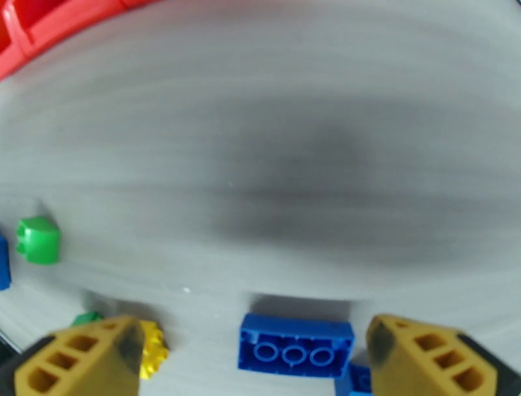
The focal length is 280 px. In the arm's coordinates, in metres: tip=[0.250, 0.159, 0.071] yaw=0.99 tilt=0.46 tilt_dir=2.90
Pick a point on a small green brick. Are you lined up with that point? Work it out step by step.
Small green brick: at (38, 236)
Going straight down, the gripper lands at: (280, 280)
Gap right in the image: about -0.185 m
Gap up in the image: about 0.018 m
Image right, in the arm's axes = (cos(yaw), sin(yaw)) = (cos(0.99), sin(0.99)) = (0.549, 0.836)
Image up, in the arm's axes = (-sin(yaw), cos(yaw)) = (-0.836, 0.549)
Move = gap right * image right + gap up * image up = -0.185 * (0.549, 0.836) + 0.018 * (-0.836, 0.549) = (-0.117, -0.145) m
Target = tip + move = (0.250, 0.159) + (-0.117, -0.145) = (0.133, 0.014) m
Distance to move = sqrt((-0.117)^2 + (-0.145)^2) = 0.186 m
Lined up (within 0.02 m)? 0.186 >= 0.02, so no
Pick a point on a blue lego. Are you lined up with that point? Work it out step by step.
Blue lego: at (275, 345)
Going straight down, the gripper lands at: (280, 280)
Gap right in the image: about 0.000 m
Gap up in the image: about -0.032 m
Image right, in the arm's axes = (cos(yaw), sin(yaw)) = (cos(0.99), sin(0.99)) = (0.549, 0.836)
Image up, in the arm's axes = (-sin(yaw), cos(yaw)) = (-0.836, 0.549)
Move = gap right * image right + gap up * image up = 0.000 * (0.549, 0.836) + (-0.032) * (-0.836, 0.549) = (0.027, -0.018) m
Target = tip + move = (0.250, 0.159) + (0.027, -0.018) = (0.277, 0.141) m
Distance to move = sqrt(0.027^2 + (-0.018)^2) = 0.032 m
Lined up (within 0.02 m)? 0.032 >= 0.02, so no
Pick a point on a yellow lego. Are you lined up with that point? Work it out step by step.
Yellow lego: at (154, 351)
Going straight down, the gripper lands at: (280, 280)
Gap right in the image: about -0.081 m
Gap up in the image: about -0.055 m
Image right, in the arm's axes = (cos(yaw), sin(yaw)) = (cos(0.99), sin(0.99)) = (0.549, 0.836)
Image up, in the arm's axes = (-sin(yaw), cos(yaw)) = (-0.836, 0.549)
Move = gap right * image right + gap up * image up = -0.081 * (0.549, 0.836) + (-0.055) * (-0.836, 0.549) = (0.002, -0.098) m
Target = tip + move = (0.250, 0.159) + (0.002, -0.098) = (0.252, 0.061) m
Distance to move = sqrt(0.002^2 + (-0.098)^2) = 0.098 m
Lined up (within 0.02 m)? 0.098 >= 0.02, so no
